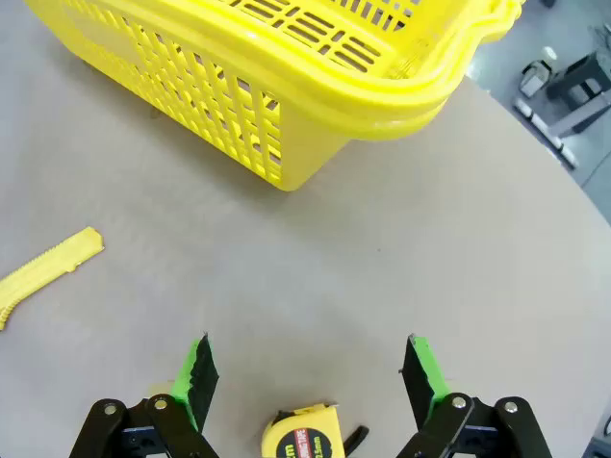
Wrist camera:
the surface at (521, 157) camera range = 31.0 cm.
distance camera to the small round yellow-and-black tape measure at (301, 444) = 20.8 cm.
the surface at (457, 389) depth (from camera) = 25.1 cm.
